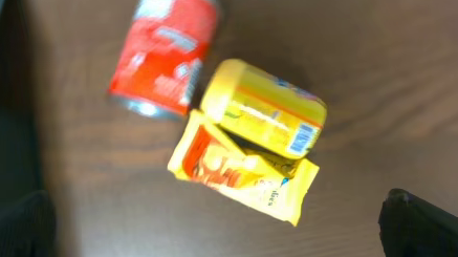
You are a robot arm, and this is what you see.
Query: To put the red can located at <177, 14> where the yellow snack pack located at <263, 183> is, should it go right or left in the photo?
Result: Right.
Query: Would the yellow can located at <261, 108> remain out of reach after the fingertips travel 16 inches straight toward it?
Result: No.
Query: Direction in the image for moving the yellow snack pack located at <263, 183> to the red can located at <177, 14>? Answer up or down.
Result: Up.
